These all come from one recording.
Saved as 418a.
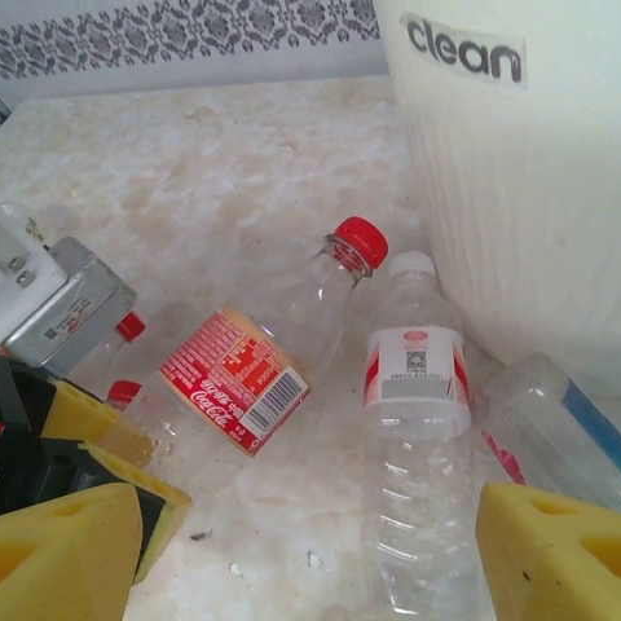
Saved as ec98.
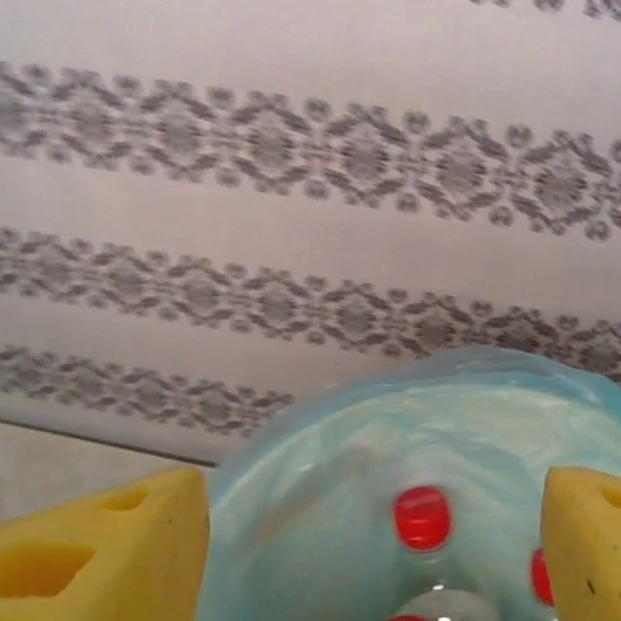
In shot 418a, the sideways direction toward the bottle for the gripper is right.
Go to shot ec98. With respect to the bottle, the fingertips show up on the left side of the frame.
